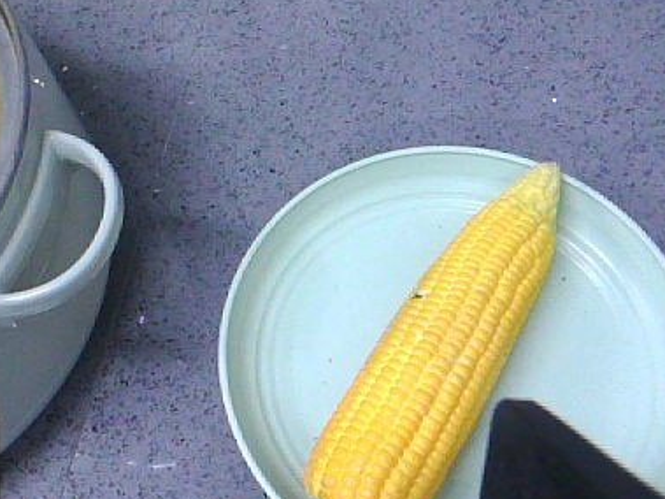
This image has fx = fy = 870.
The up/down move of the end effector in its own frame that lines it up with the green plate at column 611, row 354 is 10.6 centimetres down.
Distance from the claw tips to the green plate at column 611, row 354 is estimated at 29.3 centimetres.
